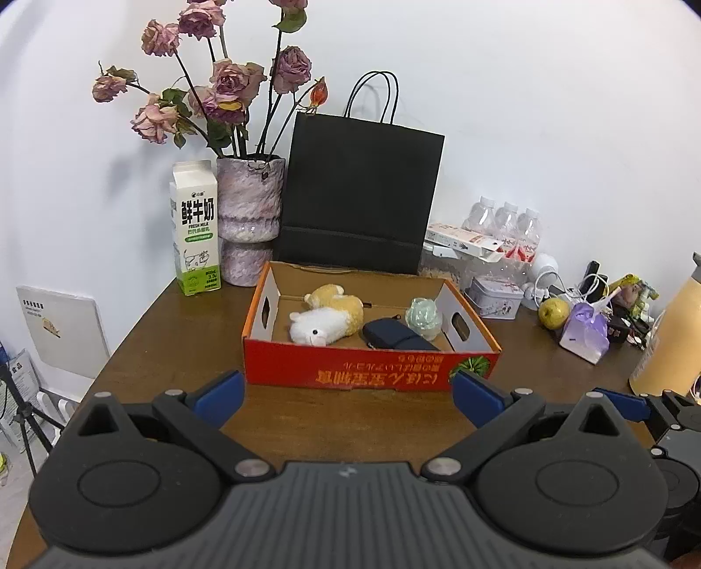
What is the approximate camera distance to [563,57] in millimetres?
482

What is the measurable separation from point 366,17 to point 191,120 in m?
0.389

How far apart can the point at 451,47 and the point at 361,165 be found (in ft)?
1.118

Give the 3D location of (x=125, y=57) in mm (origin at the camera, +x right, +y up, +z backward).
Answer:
(-501, 527, -453)

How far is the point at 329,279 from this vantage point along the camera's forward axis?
57.1 centimetres

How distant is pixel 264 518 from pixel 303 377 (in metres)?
0.345

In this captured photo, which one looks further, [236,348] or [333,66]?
[333,66]

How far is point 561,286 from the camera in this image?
2.218ft

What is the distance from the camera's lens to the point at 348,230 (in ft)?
1.849

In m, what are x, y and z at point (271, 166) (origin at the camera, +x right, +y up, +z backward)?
(-0.130, 0.211, -0.510)

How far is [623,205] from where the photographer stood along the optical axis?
653mm

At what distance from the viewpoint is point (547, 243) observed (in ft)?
2.314

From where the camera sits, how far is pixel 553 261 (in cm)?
67.0

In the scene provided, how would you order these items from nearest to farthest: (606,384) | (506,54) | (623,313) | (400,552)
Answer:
(400,552), (606,384), (506,54), (623,313)

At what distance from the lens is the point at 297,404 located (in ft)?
1.211

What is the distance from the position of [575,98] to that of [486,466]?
2.792 ft

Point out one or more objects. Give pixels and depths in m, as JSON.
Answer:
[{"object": "dark navy pouch", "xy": [394, 336], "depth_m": 0.473}, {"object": "pale green wrapped ball", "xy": [423, 317], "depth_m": 0.502}, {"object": "open red cardboard box", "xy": [359, 372], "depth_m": 0.384}, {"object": "milk carton", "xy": [194, 227], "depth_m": 0.498}, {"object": "black paper bag", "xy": [359, 192], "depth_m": 0.536}]

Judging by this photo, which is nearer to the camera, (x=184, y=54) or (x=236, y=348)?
(x=236, y=348)
